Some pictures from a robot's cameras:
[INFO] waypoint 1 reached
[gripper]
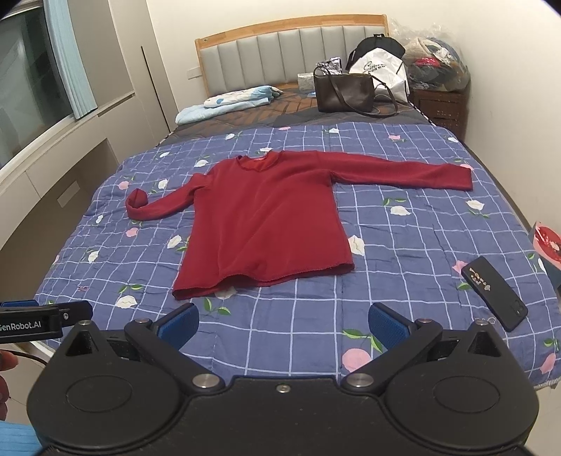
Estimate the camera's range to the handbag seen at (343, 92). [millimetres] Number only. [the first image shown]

1103

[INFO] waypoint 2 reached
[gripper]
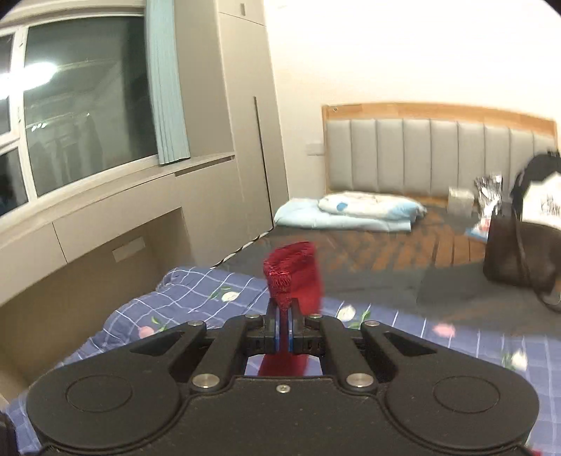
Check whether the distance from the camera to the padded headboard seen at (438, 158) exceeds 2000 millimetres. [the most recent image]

No

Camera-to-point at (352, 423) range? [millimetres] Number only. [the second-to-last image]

42

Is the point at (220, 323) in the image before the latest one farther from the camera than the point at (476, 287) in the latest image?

No

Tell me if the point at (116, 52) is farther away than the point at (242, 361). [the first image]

Yes

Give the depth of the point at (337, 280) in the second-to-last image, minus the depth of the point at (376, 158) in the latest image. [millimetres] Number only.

-897

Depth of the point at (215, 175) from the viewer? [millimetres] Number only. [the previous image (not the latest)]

786

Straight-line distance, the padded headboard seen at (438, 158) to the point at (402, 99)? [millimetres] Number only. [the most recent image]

444

